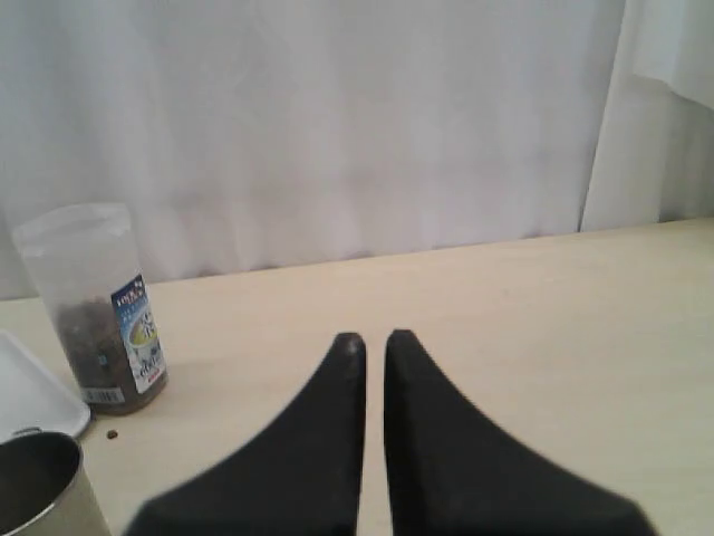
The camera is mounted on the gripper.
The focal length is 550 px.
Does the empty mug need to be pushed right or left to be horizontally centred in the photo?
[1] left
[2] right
2
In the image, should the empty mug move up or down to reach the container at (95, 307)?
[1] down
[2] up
2
